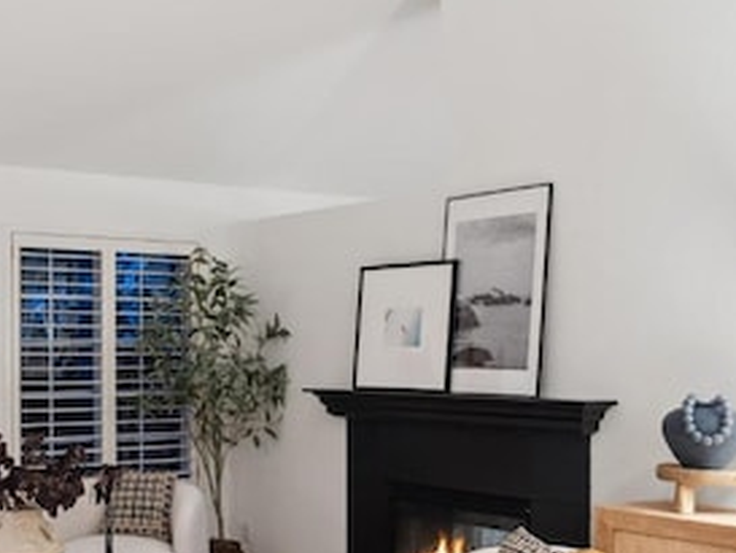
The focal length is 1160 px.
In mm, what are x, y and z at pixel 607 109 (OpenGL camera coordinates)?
(950, 668, -5031)

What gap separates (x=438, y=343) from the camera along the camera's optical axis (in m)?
5.57

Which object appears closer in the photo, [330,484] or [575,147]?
[575,147]

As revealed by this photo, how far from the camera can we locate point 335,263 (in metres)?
6.33

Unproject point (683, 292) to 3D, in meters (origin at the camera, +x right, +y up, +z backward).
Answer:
(1.18, -0.07, -4.70)

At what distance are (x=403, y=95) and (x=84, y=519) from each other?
118 inches

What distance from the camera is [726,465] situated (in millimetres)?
4300

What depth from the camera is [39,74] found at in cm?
555

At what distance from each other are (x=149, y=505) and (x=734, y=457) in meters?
2.90

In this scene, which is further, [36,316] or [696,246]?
[36,316]

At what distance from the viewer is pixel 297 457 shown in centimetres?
651

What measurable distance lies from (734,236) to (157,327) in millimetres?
3226

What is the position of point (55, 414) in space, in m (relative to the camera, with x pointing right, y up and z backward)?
(-1.75, -0.77, -6.35)

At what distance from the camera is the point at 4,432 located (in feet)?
19.9

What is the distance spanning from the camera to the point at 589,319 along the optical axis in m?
5.02

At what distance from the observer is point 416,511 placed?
5.77m

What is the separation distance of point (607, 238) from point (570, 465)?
938mm

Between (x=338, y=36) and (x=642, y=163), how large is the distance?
6.25ft

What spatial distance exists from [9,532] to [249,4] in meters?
2.77

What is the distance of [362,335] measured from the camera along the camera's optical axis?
6.01 m
